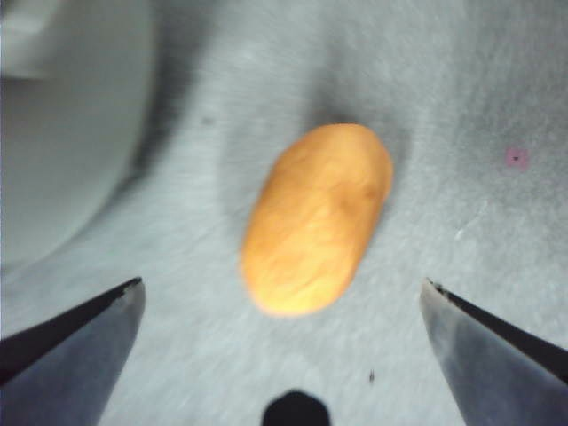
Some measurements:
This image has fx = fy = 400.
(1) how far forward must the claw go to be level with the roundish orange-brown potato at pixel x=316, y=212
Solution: 36 mm forward.
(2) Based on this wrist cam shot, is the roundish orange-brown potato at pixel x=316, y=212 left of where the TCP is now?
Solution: no
